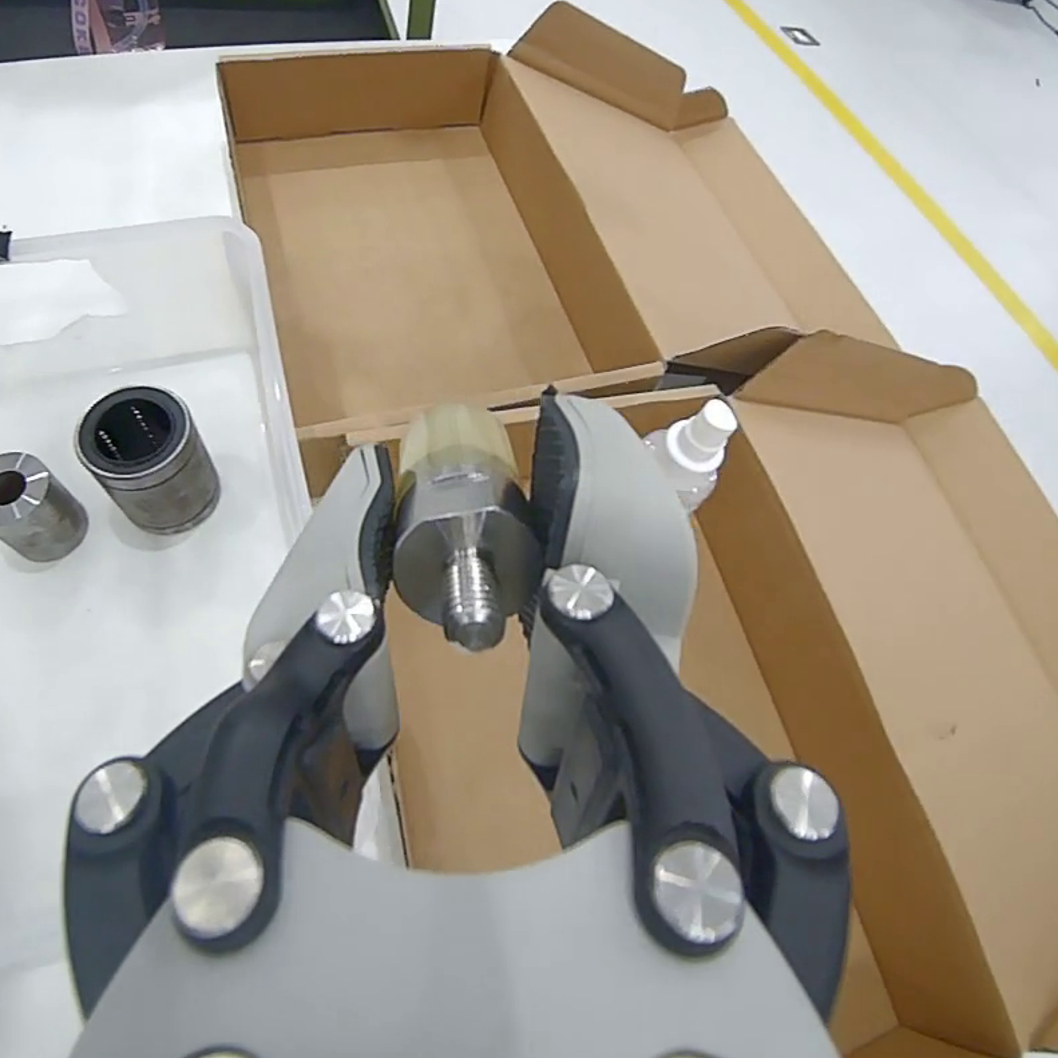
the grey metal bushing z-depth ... 290 mm
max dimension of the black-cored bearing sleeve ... 80 mm
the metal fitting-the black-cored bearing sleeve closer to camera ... The metal fitting
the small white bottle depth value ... 263 mm
